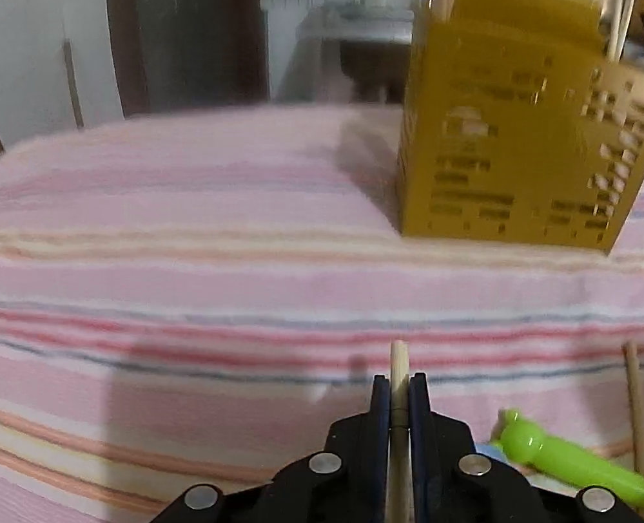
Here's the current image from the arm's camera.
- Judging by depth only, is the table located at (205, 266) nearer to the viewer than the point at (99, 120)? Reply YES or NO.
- YES
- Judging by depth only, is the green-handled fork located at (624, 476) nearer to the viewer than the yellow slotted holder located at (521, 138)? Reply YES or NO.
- YES
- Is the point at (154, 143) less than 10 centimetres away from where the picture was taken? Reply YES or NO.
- NO
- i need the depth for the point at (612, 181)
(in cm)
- about 19.0 centimetres
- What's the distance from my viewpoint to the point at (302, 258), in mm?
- about 221 millimetres
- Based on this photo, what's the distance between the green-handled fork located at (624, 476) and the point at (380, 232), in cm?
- about 18.5 centimetres
